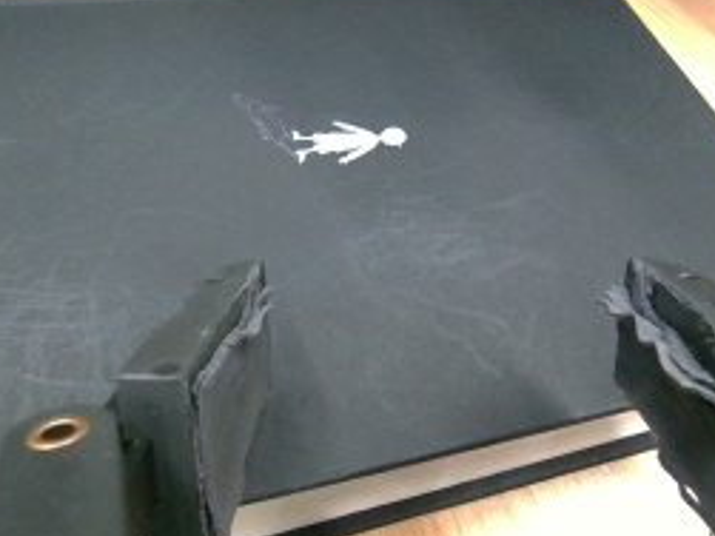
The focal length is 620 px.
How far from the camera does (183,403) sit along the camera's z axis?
0.065 metres

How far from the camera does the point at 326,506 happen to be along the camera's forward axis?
12.6cm

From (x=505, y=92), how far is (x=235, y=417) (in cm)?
11.8

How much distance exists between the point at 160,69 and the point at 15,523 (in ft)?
0.405

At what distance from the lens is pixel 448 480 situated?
13.4cm

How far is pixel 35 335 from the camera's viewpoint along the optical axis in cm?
11.2

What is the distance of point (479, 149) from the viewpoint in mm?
147

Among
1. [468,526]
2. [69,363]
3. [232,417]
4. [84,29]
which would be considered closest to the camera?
[232,417]

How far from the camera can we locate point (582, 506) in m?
0.140

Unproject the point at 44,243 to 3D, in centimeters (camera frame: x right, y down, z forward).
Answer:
(-6.0, -0.5, 12.2)

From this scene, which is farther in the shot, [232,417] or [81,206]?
[81,206]

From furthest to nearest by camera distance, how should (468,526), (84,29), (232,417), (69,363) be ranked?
(84,29) > (468,526) > (69,363) > (232,417)

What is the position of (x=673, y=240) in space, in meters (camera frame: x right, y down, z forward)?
(0.072, -0.006, 0.137)

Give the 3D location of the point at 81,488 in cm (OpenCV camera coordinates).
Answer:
(-2.4, 1.9, 5.6)

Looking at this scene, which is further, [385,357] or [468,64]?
[468,64]

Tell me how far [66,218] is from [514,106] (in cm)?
10.7

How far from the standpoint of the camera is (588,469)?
5.71 inches

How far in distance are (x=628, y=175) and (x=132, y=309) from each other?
11.5cm

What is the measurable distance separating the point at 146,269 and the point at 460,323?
0.061 meters

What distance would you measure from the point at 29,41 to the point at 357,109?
0.268ft

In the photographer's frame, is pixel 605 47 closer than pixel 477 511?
No

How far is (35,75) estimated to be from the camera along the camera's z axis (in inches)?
5.80

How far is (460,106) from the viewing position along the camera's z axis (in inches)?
6.09
